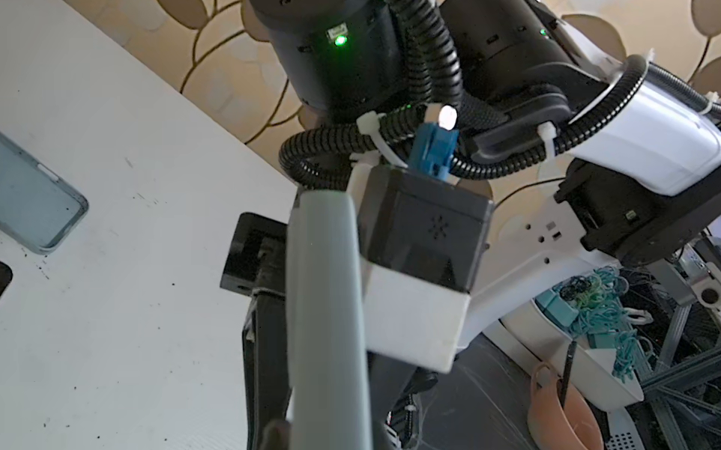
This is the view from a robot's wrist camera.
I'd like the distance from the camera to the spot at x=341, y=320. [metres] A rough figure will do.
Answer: 0.07 metres or so.
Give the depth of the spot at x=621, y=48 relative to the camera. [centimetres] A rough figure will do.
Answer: Its depth is about 69 centimetres.
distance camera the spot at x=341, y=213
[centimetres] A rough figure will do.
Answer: The camera is 8 centimetres from the spot at x=341, y=213.
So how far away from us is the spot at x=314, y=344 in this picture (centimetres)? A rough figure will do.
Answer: 7 centimetres from the camera.
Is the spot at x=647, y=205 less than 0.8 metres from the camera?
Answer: yes
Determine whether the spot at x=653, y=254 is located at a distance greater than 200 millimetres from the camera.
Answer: yes
